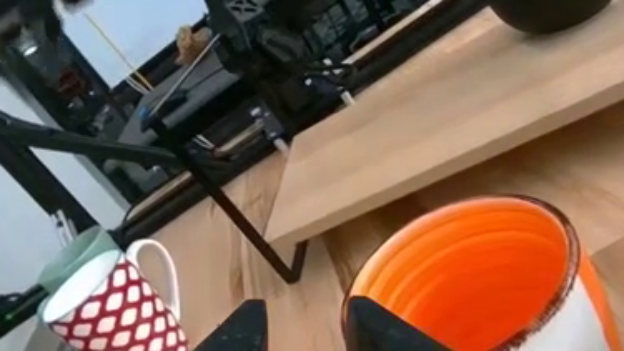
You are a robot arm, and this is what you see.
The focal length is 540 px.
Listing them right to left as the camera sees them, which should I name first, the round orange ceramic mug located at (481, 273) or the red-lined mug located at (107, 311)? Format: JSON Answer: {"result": "the round orange ceramic mug"}
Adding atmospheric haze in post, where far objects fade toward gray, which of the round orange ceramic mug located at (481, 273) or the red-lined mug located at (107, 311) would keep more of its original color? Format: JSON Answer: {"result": "the round orange ceramic mug"}
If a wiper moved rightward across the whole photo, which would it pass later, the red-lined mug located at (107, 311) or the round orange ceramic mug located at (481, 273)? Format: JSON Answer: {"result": "the round orange ceramic mug"}
